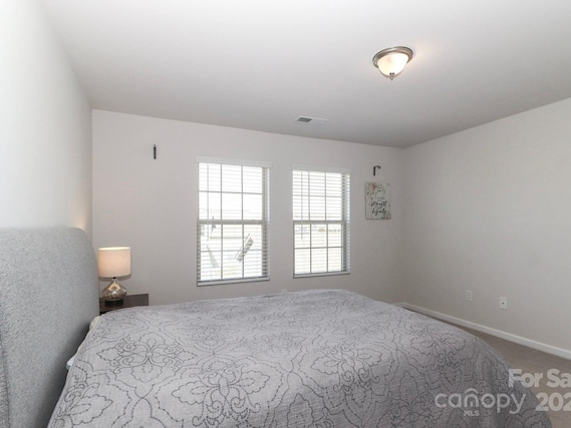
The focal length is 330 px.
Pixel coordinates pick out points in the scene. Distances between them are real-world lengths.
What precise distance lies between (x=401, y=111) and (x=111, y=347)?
10.7 feet

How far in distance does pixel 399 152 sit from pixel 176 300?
384 cm

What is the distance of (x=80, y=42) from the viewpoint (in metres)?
2.15

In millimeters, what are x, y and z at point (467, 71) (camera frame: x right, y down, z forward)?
(1393, -1092, 2517)

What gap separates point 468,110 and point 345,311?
2539 millimetres

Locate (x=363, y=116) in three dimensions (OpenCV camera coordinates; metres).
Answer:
(0.86, -1.06, 3.61)

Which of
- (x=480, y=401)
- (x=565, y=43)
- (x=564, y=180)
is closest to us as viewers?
(x=480, y=401)

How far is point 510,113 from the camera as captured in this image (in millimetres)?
3511

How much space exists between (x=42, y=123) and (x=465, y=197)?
14.0ft

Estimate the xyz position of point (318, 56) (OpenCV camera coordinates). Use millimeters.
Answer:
(232, -1098, 2307)

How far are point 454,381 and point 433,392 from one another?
152 mm

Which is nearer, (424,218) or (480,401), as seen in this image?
(480,401)

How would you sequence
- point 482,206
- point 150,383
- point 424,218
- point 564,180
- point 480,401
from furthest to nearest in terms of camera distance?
point 424,218 > point 482,206 > point 564,180 > point 480,401 > point 150,383

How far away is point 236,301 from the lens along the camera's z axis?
2556 mm

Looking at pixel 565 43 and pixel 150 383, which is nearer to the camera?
pixel 150 383

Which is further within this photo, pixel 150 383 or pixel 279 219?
pixel 279 219

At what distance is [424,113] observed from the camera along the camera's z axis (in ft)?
11.5

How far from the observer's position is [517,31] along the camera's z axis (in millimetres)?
1997

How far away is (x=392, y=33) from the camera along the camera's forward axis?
202cm

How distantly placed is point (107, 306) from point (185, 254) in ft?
3.38

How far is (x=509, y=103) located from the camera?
321cm

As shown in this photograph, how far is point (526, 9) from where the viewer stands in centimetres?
179

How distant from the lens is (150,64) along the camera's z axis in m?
2.44
